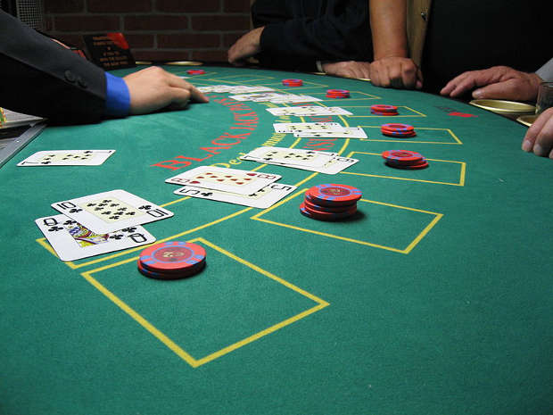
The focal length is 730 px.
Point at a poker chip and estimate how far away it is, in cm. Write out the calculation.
Pixel: (172, 260)
Edge pixels: (138, 262), (204, 257)
Size in the image = sqrt((204 - 138)^2 + (262 - 257)^2) = 66 px
True size: about 4.0 cm
Depth = focal length * true size / size in the image = 730 * 4.0 / 66 = 44.2 cm
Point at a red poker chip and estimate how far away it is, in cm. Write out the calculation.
Pixel: (170, 274)
Edge pixels: (141, 273), (204, 267)
Size in the image = sqrt((204 - 141)^2 + (273 - 267)^2) = 63 px
True size: about 3.8 cm
Depth = focal length * true size / size in the image = 730 * 3.8 / 63 = 44.0 cm
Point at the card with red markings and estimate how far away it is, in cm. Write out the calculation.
Pixel: (225, 179)
Edge pixels: (165, 180), (277, 179)
Size in the image = sqrt((277 - 165)^2 + (180 - 179)^2) = 112 px
True size: about 8.9 cm
Depth = focal length * true size / size in the image = 730 * 8.9 / 112 = 58.0 cm
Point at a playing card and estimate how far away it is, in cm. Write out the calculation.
Pixel: (243, 200)
Edge pixels: (173, 192), (293, 191)
Size in the image = sqrt((293 - 173)^2 + (192 - 191)^2) = 120 px
True size: about 9.0 cm
Depth = focal length * true size / size in the image = 730 * 9.0 / 120 = 54.8 cm
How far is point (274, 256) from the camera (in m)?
0.461
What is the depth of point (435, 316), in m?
0.408
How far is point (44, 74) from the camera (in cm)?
73.8
